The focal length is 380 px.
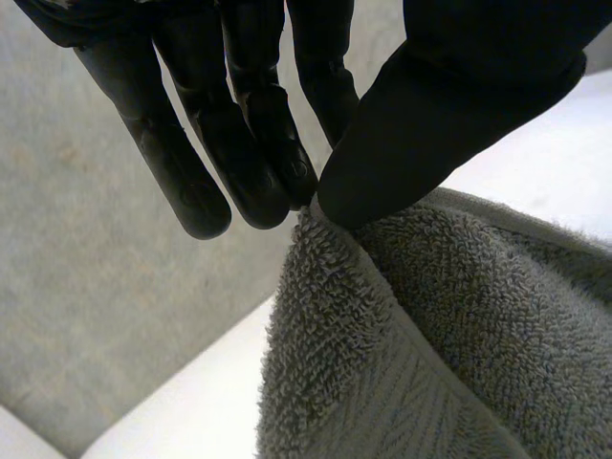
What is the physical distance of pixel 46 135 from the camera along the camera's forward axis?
57.4 centimetres

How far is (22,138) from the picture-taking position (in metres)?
0.565

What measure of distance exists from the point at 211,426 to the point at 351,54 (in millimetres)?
698

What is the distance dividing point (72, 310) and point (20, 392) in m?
0.152

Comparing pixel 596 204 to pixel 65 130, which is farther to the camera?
pixel 65 130

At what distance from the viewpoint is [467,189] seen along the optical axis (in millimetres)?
654

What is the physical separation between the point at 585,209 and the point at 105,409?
794 mm

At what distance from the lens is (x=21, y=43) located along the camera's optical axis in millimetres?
550

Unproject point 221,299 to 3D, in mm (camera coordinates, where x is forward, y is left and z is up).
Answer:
(706, 161, -126)

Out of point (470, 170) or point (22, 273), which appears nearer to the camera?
point (22, 273)

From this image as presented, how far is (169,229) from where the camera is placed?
2.157ft

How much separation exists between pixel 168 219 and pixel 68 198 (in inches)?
6.12

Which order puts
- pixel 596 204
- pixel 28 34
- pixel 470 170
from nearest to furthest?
pixel 596 204 → pixel 28 34 → pixel 470 170

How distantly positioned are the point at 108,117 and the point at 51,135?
88 millimetres

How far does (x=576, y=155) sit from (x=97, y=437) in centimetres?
90.0

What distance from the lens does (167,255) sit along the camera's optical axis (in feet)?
2.170

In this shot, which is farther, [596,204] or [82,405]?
[82,405]

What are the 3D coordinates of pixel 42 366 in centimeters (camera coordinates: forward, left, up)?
(61.1, 43.4, -22.0)

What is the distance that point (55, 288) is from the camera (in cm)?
60.4

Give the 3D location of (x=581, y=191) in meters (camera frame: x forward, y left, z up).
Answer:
(0.475, -0.351, 0.052)

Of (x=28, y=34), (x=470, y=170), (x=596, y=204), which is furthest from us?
(x=470, y=170)

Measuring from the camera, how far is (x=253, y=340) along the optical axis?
0.634 m

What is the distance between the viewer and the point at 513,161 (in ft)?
2.103
